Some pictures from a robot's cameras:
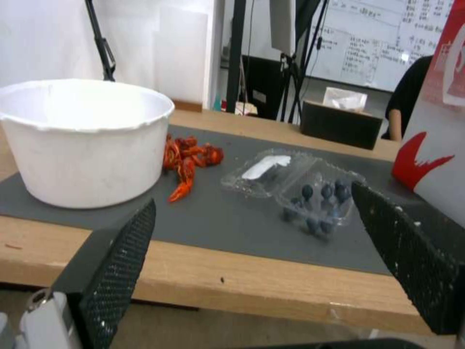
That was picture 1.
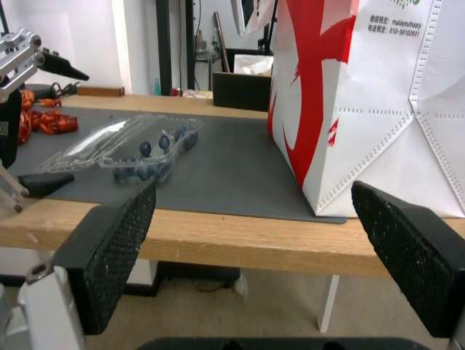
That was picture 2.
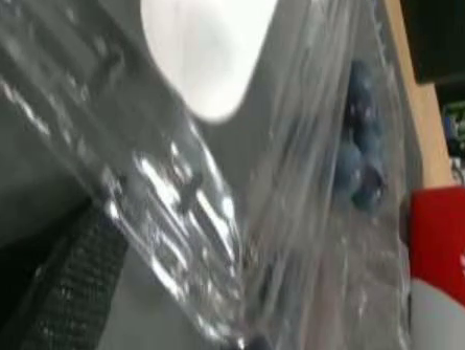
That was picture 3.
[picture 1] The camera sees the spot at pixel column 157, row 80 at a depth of seventy-nine centimetres.
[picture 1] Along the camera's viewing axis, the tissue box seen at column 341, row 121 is seventy-two centimetres out.
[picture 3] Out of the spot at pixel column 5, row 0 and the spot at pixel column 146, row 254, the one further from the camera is the spot at pixel column 146, row 254.
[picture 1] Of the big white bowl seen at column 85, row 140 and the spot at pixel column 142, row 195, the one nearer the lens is the big white bowl seen at column 85, row 140.
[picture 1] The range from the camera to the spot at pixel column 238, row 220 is thirty-three centimetres.
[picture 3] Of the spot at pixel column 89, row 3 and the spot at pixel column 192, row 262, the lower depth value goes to the spot at pixel column 89, row 3.
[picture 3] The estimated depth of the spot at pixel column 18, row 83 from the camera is eleven centimetres.
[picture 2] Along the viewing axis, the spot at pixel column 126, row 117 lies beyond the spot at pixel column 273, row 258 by thirty-six centimetres.
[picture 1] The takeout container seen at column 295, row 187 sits forty-two centimetres from the camera.
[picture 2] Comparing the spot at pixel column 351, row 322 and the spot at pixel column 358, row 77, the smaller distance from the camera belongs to the spot at pixel column 358, row 77.
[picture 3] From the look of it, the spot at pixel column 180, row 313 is fifteen centimetres from the camera.
